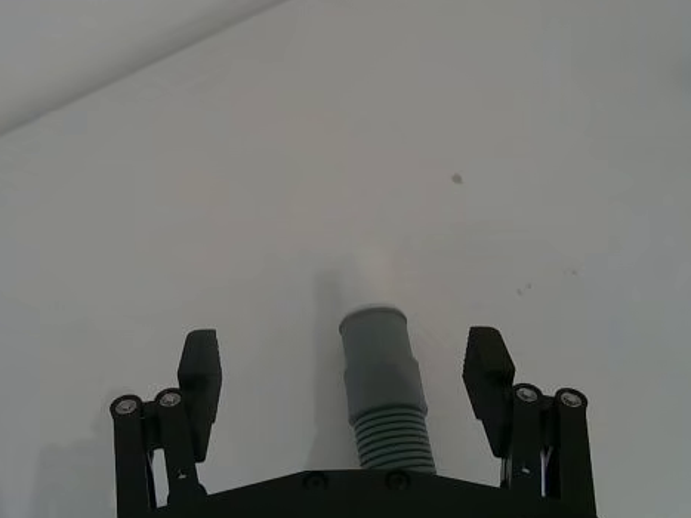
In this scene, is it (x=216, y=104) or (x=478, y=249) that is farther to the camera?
(x=216, y=104)

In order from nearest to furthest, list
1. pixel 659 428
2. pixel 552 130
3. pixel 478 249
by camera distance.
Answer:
pixel 659 428
pixel 478 249
pixel 552 130

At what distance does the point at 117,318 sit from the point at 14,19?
0.171 m

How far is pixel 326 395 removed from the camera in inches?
8.70

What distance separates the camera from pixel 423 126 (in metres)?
0.312

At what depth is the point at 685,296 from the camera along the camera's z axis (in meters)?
0.255

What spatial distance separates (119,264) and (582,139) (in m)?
0.240

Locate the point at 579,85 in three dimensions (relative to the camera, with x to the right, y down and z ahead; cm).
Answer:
(13.3, -9.9, 33.9)

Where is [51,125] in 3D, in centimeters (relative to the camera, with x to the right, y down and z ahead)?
(-15.9, -7.2, 30.9)

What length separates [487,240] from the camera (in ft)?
0.881

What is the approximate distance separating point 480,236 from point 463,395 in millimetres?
81

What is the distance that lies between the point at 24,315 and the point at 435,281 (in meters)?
0.174

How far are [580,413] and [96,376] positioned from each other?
0.571ft

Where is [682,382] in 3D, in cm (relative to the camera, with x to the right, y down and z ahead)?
(13.3, 4.9, 23.1)

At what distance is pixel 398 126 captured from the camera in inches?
12.26

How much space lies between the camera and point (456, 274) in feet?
0.840

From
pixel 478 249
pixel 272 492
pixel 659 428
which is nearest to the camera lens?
pixel 272 492

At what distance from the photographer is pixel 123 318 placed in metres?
0.238

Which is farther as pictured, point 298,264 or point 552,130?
point 552,130

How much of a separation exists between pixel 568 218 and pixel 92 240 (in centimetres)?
22.2

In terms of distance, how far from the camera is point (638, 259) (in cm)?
26.6

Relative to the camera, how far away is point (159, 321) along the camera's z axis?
0.781ft

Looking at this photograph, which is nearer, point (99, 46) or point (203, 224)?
point (203, 224)
